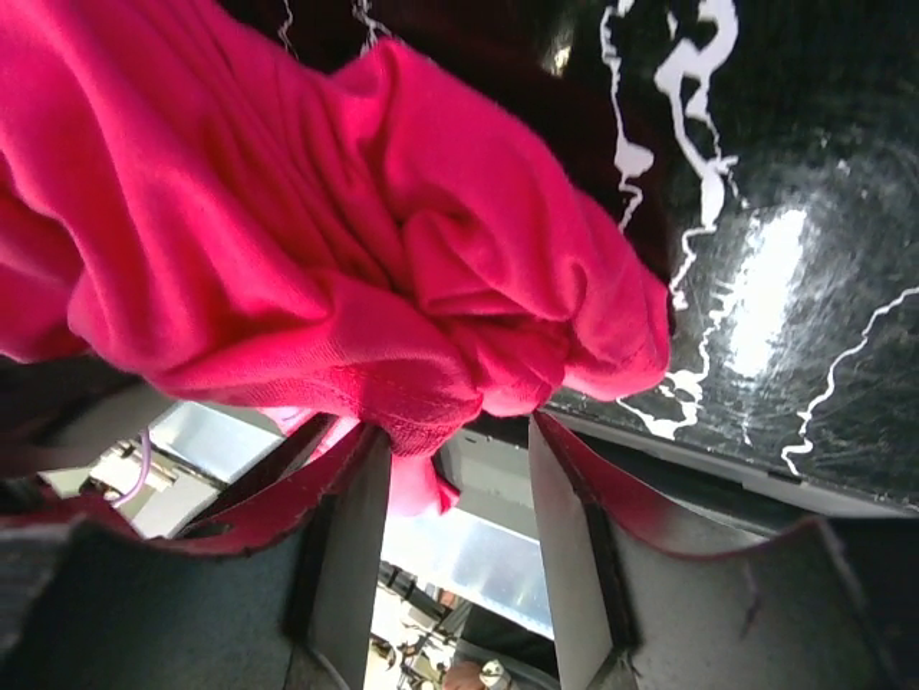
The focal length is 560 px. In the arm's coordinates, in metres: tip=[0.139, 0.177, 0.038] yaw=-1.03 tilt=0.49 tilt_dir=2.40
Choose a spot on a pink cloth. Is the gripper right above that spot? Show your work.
Pink cloth: at (263, 230)
Going straight down, the gripper lands at: (458, 424)
Offset right in the image ≈ -0.034 m
Offset up in the image ≈ 0.064 m
Image right, in the arm's axes = (cos(yaw), sin(yaw)) = (cos(-1.03), sin(-1.03)) = (0.515, -0.857)
Image up, in the arm's axes = (-sin(yaw), cos(yaw)) = (0.857, 0.515)
Move = offset right × image right + offset up × image up = -0.034 × (0.515, -0.857) + 0.064 × (0.857, 0.515) = (0.037, 0.062) m
New position = tip + move = (0.139, 0.177) + (0.037, 0.062) = (0.176, 0.239) m
Distance to move = √(0.037² + 0.062²) = 0.072 m
Lined up (within 0.02 m)? 0.072 ≥ 0.02, so no
